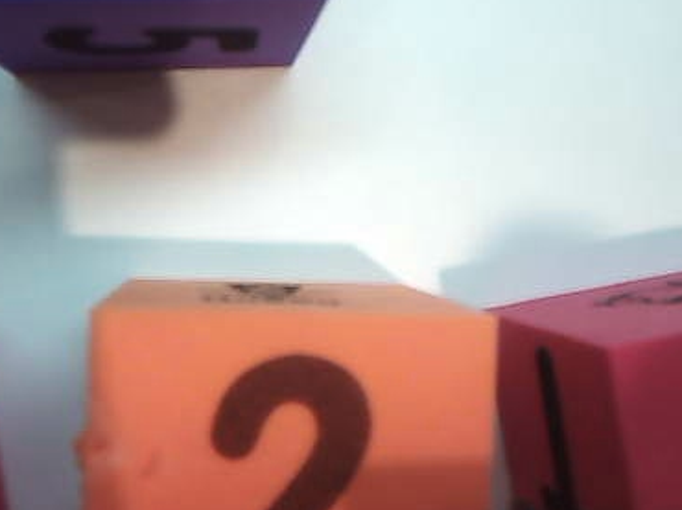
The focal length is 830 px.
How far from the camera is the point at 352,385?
10.6 centimetres

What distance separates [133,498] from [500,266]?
0.278 feet

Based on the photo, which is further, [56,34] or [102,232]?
[102,232]

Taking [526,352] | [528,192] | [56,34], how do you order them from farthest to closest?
[528,192] → [526,352] → [56,34]

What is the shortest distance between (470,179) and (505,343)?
31 millimetres

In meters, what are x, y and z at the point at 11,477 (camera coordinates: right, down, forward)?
(-0.057, 0.039, 0.148)

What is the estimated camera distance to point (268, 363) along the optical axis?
104 mm

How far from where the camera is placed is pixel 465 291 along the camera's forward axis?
0.524ft

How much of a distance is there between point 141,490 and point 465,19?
0.103 metres

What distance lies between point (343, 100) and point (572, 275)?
55 millimetres

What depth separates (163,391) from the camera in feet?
0.334

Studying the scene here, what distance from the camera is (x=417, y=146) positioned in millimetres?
157

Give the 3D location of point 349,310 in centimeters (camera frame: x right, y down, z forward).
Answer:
(0.1, 0.7, 10.8)

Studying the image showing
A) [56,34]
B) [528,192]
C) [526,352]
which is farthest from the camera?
[528,192]

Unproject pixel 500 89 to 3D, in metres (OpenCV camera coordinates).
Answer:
(0.030, -0.032, 0.159)

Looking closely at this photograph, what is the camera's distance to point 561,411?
0.131 meters

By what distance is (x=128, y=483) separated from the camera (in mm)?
102

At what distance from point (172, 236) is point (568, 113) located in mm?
79

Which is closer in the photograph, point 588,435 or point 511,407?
point 588,435

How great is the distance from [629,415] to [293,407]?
1.72 inches

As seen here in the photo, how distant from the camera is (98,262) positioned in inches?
5.85

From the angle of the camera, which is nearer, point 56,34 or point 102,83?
point 56,34

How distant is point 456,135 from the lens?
15.8 cm
